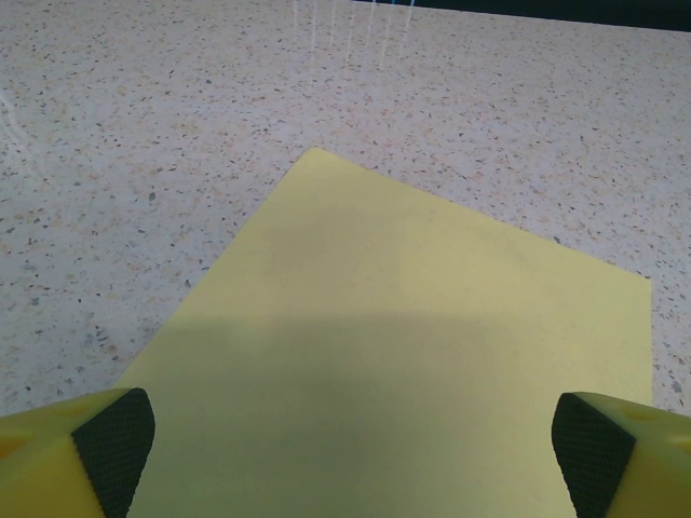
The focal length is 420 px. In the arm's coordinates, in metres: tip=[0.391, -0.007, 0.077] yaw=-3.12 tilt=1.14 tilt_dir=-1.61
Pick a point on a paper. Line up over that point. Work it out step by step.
Paper: at (373, 356)
Where the gripper would land: (327, 474)
Gap right in the image ~ 0.017 m
Gap up in the image ~ 0.046 m
Image right, in the arm's axes = (cos(yaw), sin(yaw)) = (cos(-3.12), sin(-3.12)) = (-1.000, -0.022)
Image up, in the arm's axes = (-sin(yaw), cos(yaw)) = (0.022, -1.000)
Move = gap right * image right + gap up * image up = 0.017 * (-1.000, -0.022) + 0.046 * (0.022, -1.000) = (-0.016, -0.046) m
Goal = tip + move = (0.391, -0.007) + (-0.016, -0.046) = (0.375, -0.053) m
Distance to move = sqrt((-0.016)**2 + (-0.046)**2) = 0.049 m
Lined up to begin with (within 0.02 m)? 0.049 >= 0.02, so no
